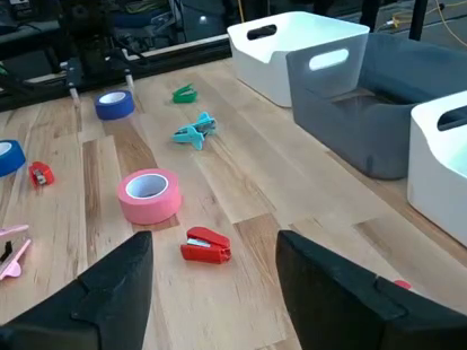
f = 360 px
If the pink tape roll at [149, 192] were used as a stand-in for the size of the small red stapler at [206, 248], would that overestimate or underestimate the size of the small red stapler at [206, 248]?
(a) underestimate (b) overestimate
b
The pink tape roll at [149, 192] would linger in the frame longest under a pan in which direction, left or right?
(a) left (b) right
a
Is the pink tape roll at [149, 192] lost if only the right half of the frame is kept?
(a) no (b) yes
b
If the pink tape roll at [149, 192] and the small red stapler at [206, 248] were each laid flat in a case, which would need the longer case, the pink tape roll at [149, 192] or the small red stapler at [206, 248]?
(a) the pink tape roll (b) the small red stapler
a
